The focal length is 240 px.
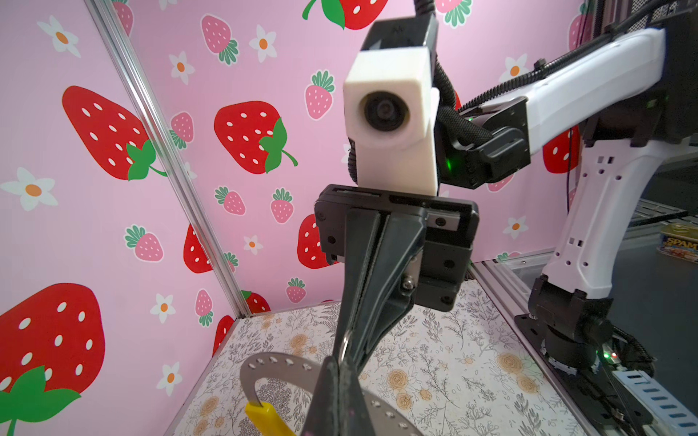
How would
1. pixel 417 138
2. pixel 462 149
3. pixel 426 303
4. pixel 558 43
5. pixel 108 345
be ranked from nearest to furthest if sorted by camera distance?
pixel 417 138
pixel 426 303
pixel 462 149
pixel 108 345
pixel 558 43

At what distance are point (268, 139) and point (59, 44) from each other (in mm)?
413

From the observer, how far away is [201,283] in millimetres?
702

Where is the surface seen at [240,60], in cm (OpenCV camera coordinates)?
(-23.0, -37.1, 57.2)

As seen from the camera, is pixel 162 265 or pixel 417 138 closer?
pixel 417 138

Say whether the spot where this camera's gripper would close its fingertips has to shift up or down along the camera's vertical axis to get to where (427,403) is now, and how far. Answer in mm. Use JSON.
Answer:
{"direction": "down", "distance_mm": 229}

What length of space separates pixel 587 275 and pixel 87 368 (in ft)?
2.608

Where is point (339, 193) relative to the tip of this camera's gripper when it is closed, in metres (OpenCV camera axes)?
(0.001, -0.073, 0.071)

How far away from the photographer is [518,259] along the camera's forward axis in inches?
26.39

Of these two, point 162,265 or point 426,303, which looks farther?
point 162,265

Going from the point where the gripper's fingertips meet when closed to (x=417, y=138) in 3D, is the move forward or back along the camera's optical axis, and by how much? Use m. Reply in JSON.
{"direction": "forward", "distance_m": 0.018}

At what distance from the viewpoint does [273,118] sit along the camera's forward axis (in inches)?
24.00

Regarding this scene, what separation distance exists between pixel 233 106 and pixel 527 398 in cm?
81.2

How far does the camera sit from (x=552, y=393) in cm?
38.2

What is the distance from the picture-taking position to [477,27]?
20.29 inches

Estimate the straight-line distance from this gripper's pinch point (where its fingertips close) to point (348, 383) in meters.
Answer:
0.019

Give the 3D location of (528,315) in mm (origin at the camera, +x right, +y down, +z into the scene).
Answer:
(390, 165, 500)

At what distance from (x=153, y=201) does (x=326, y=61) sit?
524 millimetres

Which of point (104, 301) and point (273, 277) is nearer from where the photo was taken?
point (104, 301)

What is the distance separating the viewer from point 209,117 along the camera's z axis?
0.627 metres

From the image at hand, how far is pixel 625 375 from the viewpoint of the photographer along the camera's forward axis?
377mm

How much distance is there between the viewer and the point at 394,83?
0.318 feet

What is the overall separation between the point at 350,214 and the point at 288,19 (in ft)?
1.924

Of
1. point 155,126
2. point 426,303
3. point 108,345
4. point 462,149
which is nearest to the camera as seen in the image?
point 426,303

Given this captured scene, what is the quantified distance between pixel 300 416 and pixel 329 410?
48.4cm

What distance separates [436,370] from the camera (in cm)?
46.3

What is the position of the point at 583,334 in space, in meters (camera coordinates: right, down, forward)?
(0.354, 0.141, 0.351)
